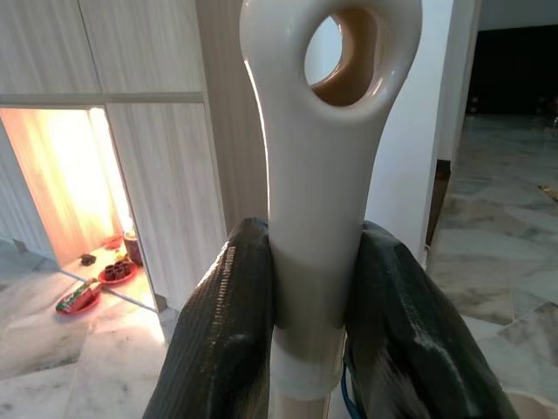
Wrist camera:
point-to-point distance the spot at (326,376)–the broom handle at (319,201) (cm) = 6
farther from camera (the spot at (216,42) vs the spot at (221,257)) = spot at (216,42)
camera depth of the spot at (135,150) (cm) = 101
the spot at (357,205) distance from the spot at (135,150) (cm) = 105
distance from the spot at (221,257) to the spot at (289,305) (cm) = 2
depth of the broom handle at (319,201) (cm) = 7
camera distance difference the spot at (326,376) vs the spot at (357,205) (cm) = 3
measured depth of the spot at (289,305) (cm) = 8
